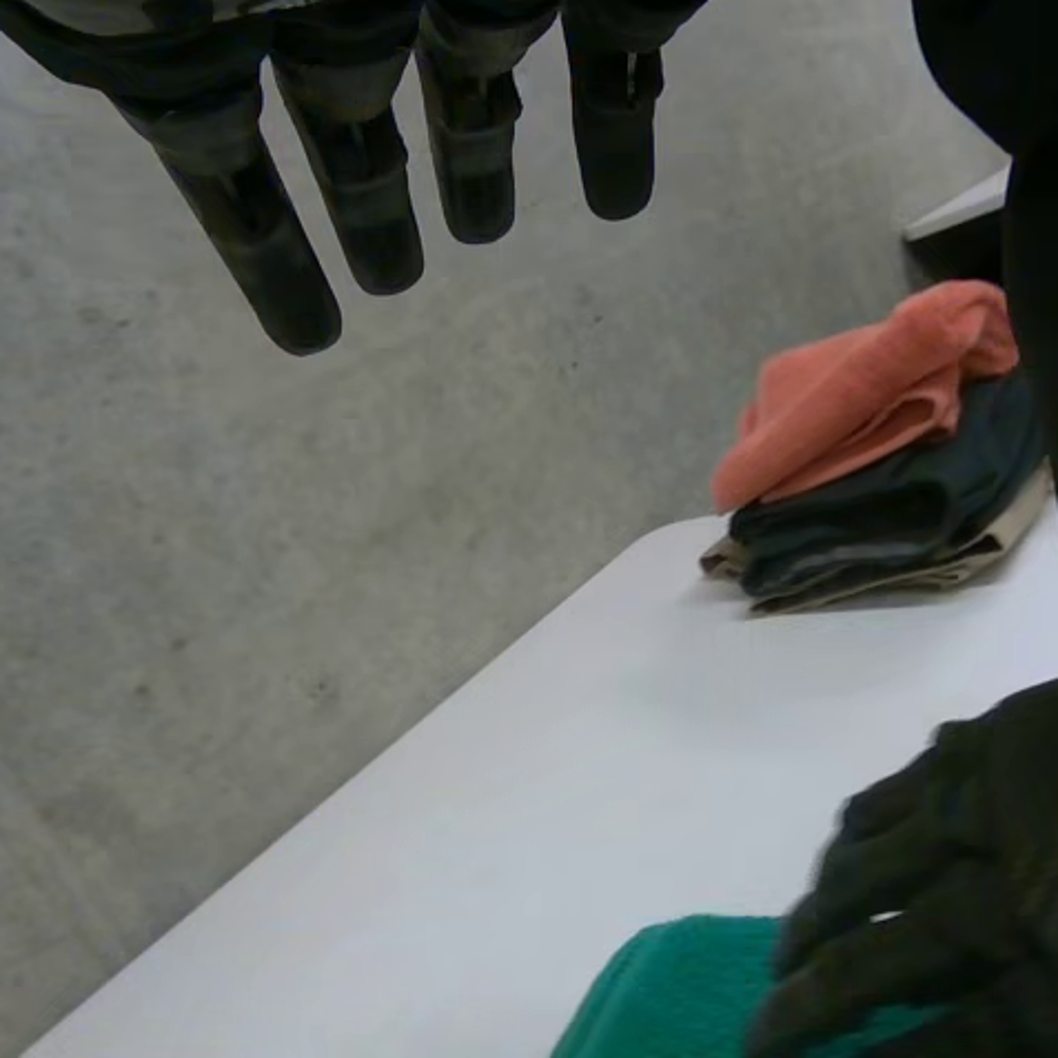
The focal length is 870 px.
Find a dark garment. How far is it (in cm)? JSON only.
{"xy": [908, 509], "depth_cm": 54.8}
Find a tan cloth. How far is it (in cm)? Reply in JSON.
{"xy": [965, 560], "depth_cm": 55.5}
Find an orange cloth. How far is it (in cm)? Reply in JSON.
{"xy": [843, 402], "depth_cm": 56.6}
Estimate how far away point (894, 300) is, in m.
1.61
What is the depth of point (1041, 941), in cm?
15.8
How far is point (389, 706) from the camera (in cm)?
75.2
